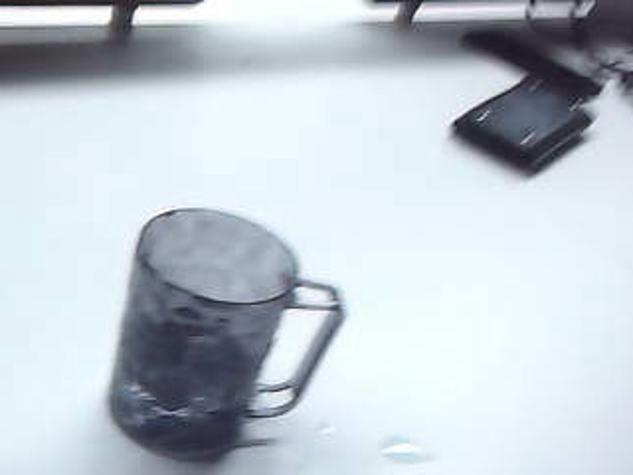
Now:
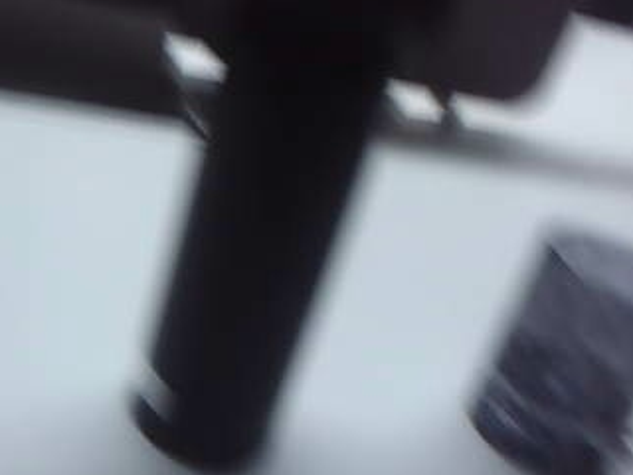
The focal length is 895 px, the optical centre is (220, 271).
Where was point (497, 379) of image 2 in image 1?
[123, 379]
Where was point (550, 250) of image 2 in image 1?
[143, 244]
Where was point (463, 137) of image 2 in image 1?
[138, 38]
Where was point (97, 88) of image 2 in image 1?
out of view
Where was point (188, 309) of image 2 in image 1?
out of view
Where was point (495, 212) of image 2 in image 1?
[164, 132]
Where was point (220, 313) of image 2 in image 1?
out of view
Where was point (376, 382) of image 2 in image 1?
[14, 396]
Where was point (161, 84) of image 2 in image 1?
out of view
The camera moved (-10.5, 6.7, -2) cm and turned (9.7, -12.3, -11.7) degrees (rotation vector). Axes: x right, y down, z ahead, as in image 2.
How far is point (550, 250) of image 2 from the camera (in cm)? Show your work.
In image 1: (143, 244)
Lens distortion: small
With the camera's turn undone = (143, 244) rotated by (-9.7, 12.3, 11.7) degrees = (327, 401)
Shift in x = 327 - 550 = -223 px
Pixels from centre = 327 - 220 = 107 px
Depth = (focal length * move right - pixels from centre * move ahead) / shift = (895 * (-10.5) - 107 * (-2)) / (-223) = (-9397.5 - (-214)) / (-223) = -9183.5 / (-223) = 41.2 cm
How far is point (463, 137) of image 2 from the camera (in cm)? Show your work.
In image 1: (138, 38)
Lens distortion: small
With the camera's turn undone = (138, 38) rotated by (-9.7, 12.3, 11.7) degrees = (362, 201)
Shift in x = 362 - 463 = -101 px
Pixels from centre = 362 - 220 = 142 px
Depth = (focal length * move right - pixels from centre * move ahead) / shift = (895 * (-10.5) - 142 * (-2)) / (-101) = (-9397.5 - (-284)) / (-101) = -9113.5 / (-101) = 90.2 cm
